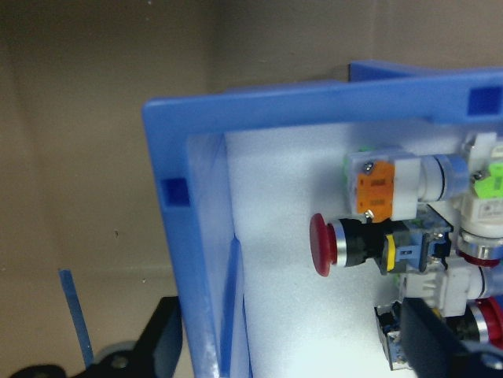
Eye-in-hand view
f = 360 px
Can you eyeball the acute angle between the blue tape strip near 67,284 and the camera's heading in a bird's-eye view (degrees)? roughly 7 deg
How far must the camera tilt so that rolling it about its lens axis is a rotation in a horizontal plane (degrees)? roughly 20 deg
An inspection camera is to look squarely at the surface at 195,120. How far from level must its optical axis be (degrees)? roughly 89 deg
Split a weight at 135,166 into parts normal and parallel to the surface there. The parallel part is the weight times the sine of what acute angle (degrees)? roughly 0 deg
